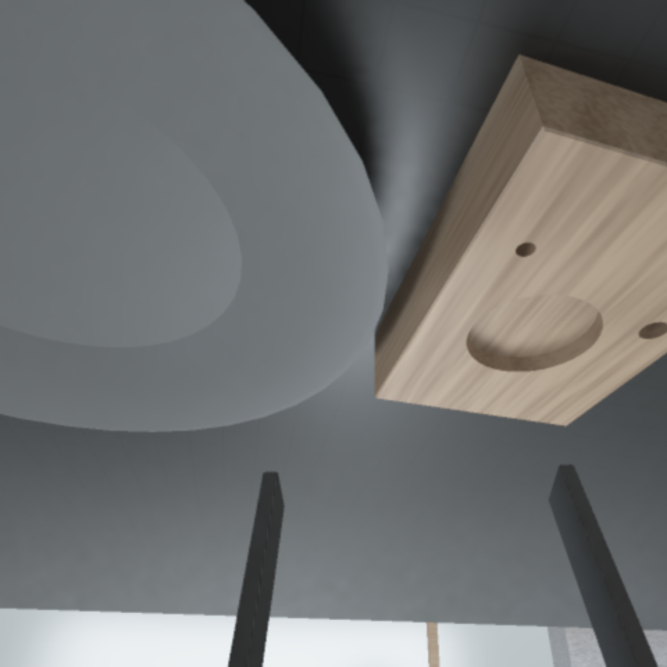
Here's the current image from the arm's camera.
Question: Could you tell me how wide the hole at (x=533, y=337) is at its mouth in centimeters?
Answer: 3.6

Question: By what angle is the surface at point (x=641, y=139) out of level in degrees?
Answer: 90

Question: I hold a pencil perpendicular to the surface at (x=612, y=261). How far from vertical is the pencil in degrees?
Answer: 0

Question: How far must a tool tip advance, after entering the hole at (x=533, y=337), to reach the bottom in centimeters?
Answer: 0.5

